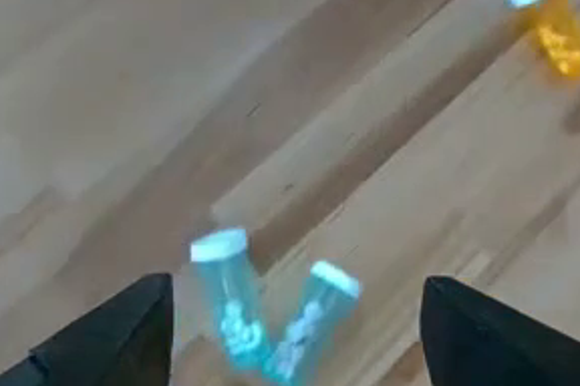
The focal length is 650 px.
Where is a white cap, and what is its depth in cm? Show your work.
Location: (220, 246)
Endpoints: (189, 256), (246, 237)
Size in pixels = √((246 − 189)² + (256 − 237)²) = 60 px
Actual size ≈ 3.0 cm
Distance from the camera = focal length × actual size ÷ size in pixels = 650 × 3.0 ÷ 60 = 32.5 cm
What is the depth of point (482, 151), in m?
0.380
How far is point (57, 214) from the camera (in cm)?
29.9
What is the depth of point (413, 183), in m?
0.364
